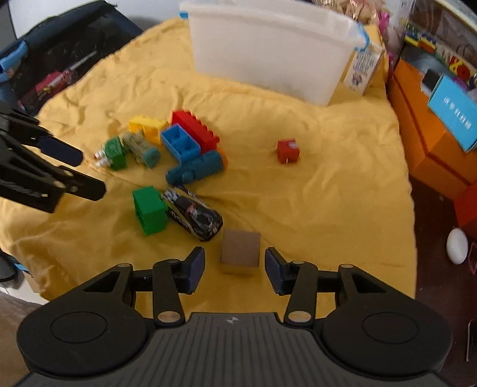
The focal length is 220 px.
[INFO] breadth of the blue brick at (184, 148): 3 cm.
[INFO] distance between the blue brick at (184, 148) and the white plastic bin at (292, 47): 20 cm.
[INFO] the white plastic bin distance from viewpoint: 25 cm.
